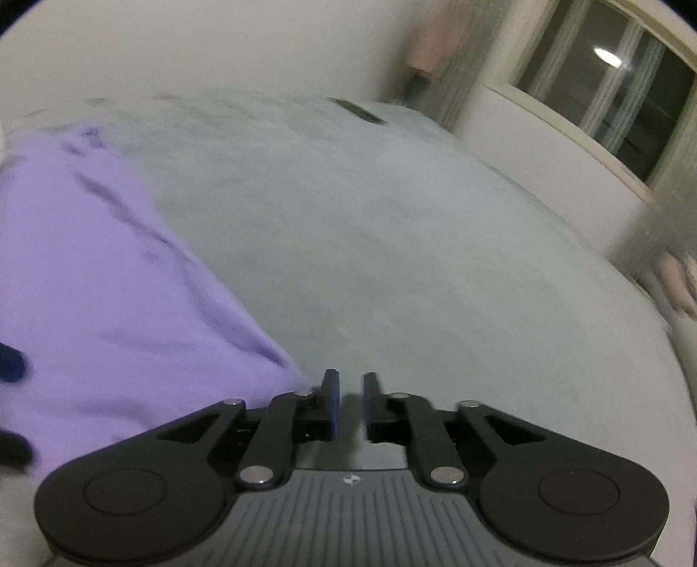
1. From this vantage point, how far off is point column 147, row 192?
Approximately 235 millimeters.
2. Give me the range from the camera to point column 357, row 336.
Approximately 209 millimeters.
3. How far does the camera sit from point column 502, row 421?
Approximately 81 millimeters.
4. What distance separates point column 499, row 207 from the camera?
Approximately 625 millimeters.
5. How far are point column 499, row 207 and point column 147, row 192 from each other?
Approximately 647 millimeters.
